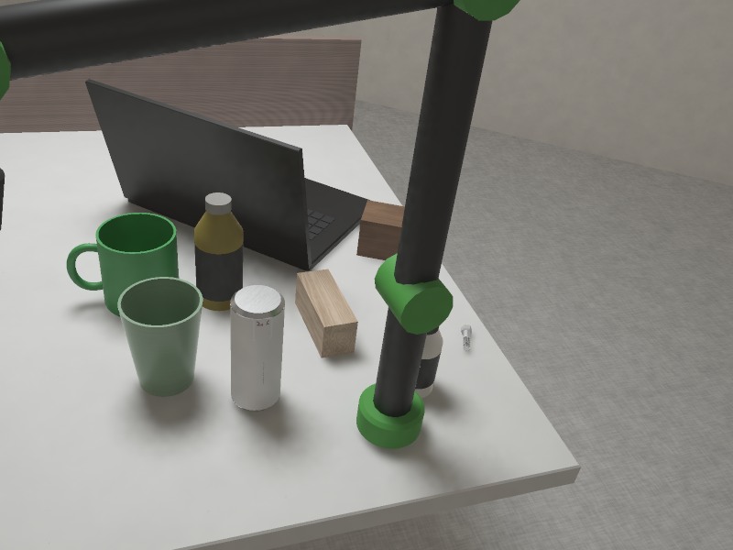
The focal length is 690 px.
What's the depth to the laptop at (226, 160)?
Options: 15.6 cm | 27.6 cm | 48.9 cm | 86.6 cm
86.6 cm
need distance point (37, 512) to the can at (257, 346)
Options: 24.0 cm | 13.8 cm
24.0 cm
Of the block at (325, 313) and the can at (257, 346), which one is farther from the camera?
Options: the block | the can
the block
